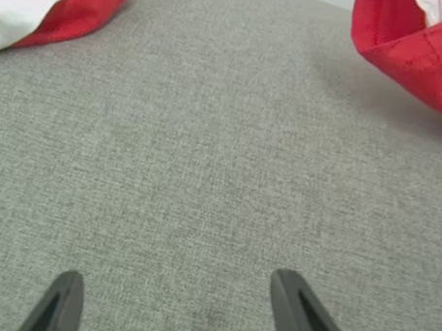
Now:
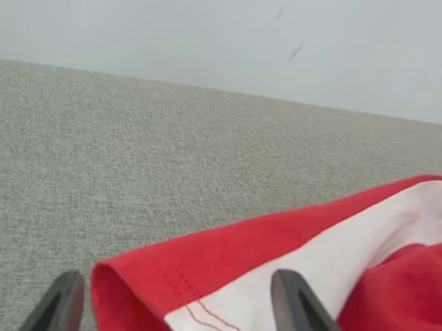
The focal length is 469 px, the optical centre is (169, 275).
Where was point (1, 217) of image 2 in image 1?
[355, 75]
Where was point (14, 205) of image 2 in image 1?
[361, 72]
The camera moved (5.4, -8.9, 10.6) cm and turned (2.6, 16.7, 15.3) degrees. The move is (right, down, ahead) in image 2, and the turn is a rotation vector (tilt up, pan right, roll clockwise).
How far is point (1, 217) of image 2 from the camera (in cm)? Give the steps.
Match in image 1: (355, 75)
Lens distortion: small
Corrected for the turn = (355, 75) rotated by (-2.6, -16.7, -15.3) degrees = (158, 88)
Disparity in x = 158 - 1 = 157 px
Pixels from centre = 158 - 169 = -11 px
Depth = (focal length * move right - pixels from centre * move ahead) / disparity = (469 * 5.4 - (-11) * 10.6) / 157 = (2532.6 - (-116.6)) / 157 = 2649.2 / 157 = 16.9 cm
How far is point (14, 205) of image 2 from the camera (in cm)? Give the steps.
Match in image 1: (361, 72)
Lens distortion: small
Corrected for the turn = (361, 72) rotated by (-2.6, -16.7, -15.3) degrees = (162, 84)
Disparity in x = 162 - 14 = 148 px
Pixels from centre = 162 - 169 = -7 px
Depth = (focal length * move right - pixels from centre * move ahead) / disparity = (469 * 5.4 - (-7) * 10.6) / 148 = (2532.6 - (-74.2)) / 148 = 2606.8 / 148 = 17.6 cm
